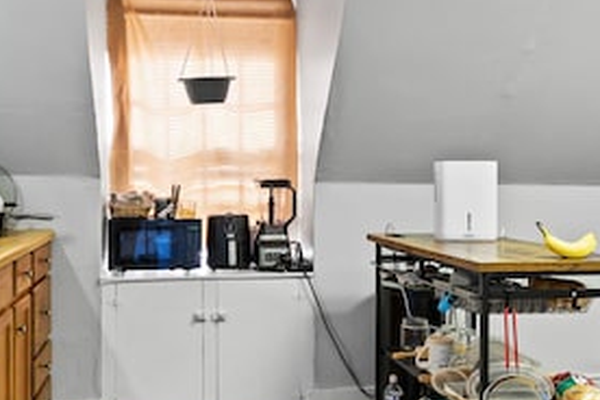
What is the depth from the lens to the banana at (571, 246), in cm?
211.2
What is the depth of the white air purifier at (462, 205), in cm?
268.4
